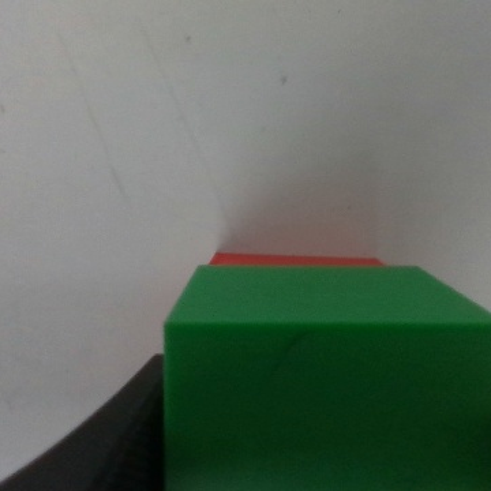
tool tip to the green cube located at (332, 375), distance please
(A) 2.4 centimetres (B) 1.4 centimetres
A

